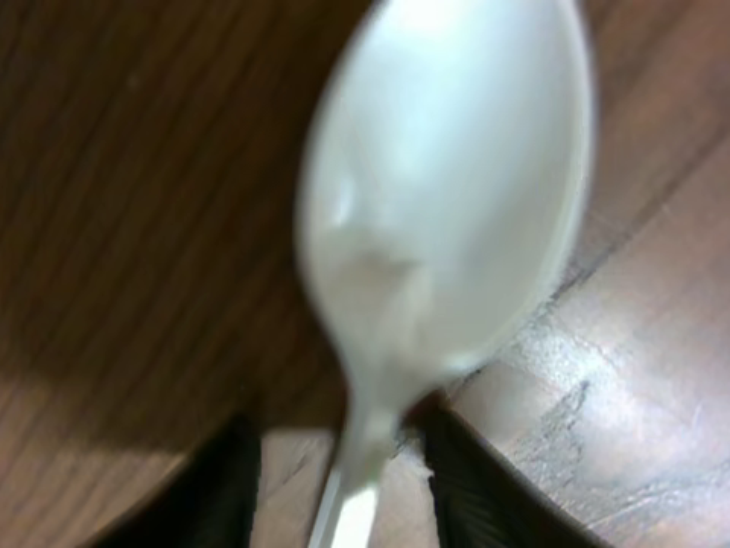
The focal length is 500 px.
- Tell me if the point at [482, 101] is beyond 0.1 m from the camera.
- No
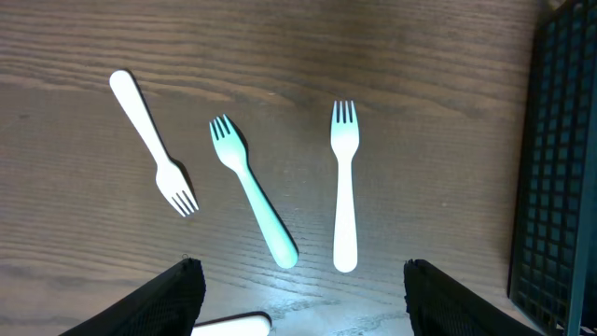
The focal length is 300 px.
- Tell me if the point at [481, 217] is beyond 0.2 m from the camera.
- Yes
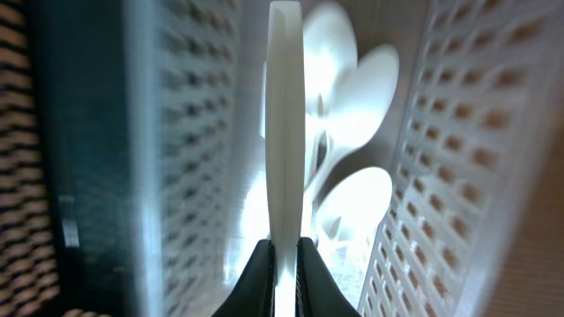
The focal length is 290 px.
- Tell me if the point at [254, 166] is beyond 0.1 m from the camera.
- Yes
